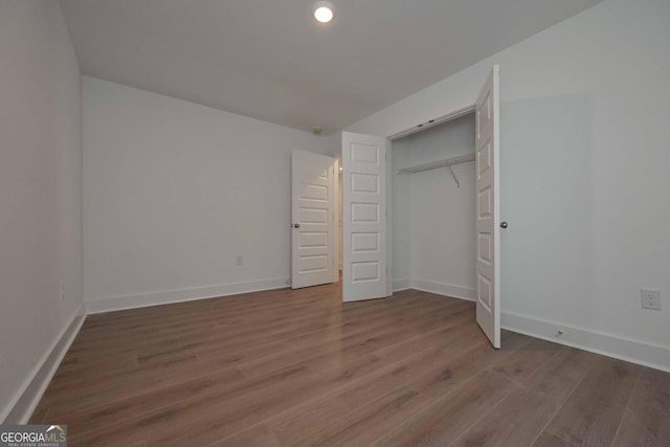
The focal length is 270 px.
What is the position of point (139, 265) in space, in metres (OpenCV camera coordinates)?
(-2.26, 0.49, 3.10)

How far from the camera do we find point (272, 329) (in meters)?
2.38

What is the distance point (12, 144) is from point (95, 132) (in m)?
2.17

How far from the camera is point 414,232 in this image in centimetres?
406

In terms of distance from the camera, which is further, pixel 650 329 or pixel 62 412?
pixel 650 329

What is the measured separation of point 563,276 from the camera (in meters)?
2.10

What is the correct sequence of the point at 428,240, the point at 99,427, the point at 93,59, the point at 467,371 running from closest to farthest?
the point at 99,427, the point at 467,371, the point at 93,59, the point at 428,240

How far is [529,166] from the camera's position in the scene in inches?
90.1

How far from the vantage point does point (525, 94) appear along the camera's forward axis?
90.8 inches

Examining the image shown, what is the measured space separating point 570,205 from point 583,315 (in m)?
0.83

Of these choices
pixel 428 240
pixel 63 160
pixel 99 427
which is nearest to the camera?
pixel 99 427

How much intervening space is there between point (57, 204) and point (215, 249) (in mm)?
1856

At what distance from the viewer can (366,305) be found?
3146 millimetres

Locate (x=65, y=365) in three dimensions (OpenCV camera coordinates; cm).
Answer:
(-173, 91, 172)

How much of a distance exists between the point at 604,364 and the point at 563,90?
78.7 inches

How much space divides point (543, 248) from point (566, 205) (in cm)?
37

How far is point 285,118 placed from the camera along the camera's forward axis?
3.99 meters

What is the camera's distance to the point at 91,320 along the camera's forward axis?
2600 millimetres

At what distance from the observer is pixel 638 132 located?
1.80 meters

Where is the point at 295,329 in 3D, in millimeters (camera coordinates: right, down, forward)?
(-348, 937, 2371)

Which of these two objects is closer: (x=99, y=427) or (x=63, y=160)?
(x=99, y=427)

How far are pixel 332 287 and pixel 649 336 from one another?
3.21 metres

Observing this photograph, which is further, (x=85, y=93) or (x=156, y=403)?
(x=85, y=93)
